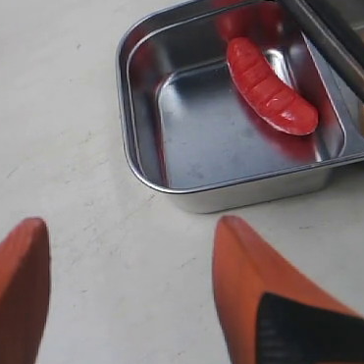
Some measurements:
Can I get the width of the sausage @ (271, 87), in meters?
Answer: 0.028 m wide.
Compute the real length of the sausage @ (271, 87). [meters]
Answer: 0.091 m or so.
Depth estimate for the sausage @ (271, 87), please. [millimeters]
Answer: The camera is 334 mm from the sausage @ (271, 87).
